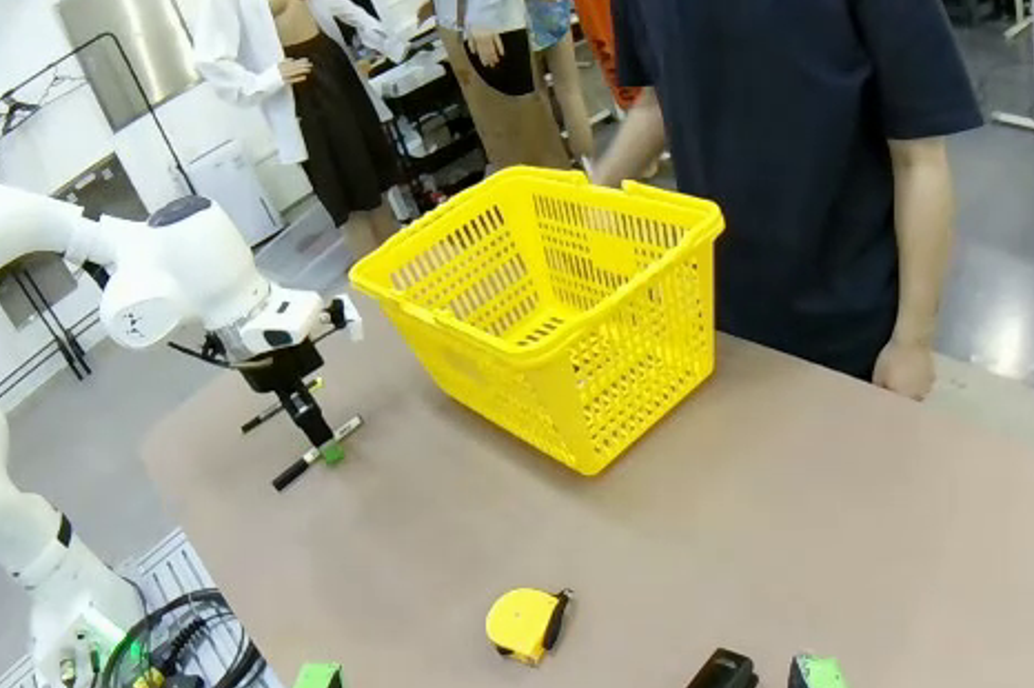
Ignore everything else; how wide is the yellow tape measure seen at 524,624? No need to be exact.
about 6 cm
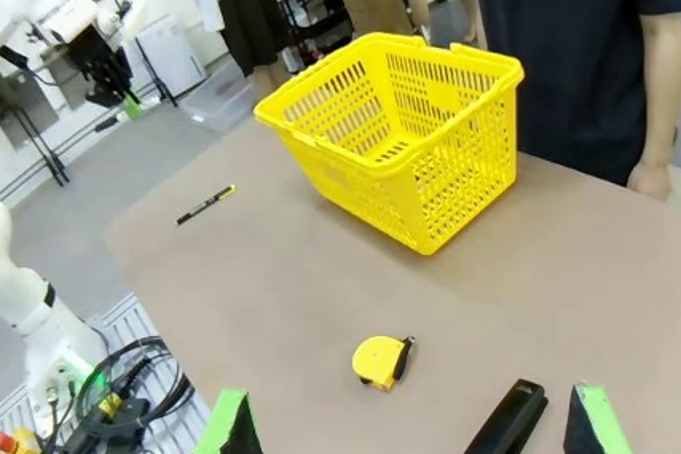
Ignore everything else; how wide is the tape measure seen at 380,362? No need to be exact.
about 6 cm
